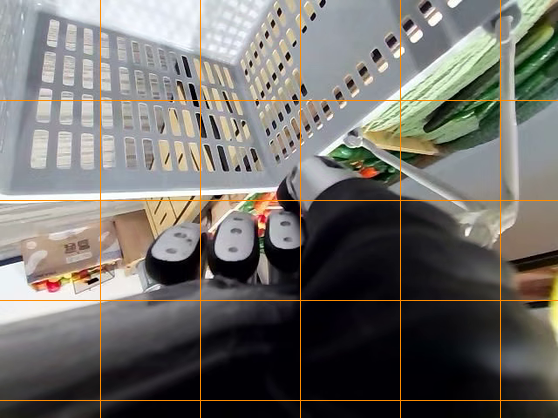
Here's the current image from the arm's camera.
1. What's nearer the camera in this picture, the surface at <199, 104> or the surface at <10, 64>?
surface at <10, 64>
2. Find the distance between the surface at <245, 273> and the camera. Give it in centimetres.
8.5
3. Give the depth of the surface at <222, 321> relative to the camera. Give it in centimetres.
6.1
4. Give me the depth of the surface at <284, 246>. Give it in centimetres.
8.9
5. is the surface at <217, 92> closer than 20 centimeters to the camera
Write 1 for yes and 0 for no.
0
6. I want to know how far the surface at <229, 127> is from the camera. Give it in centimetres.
31.4
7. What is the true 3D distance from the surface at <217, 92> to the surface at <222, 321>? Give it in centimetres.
31.5
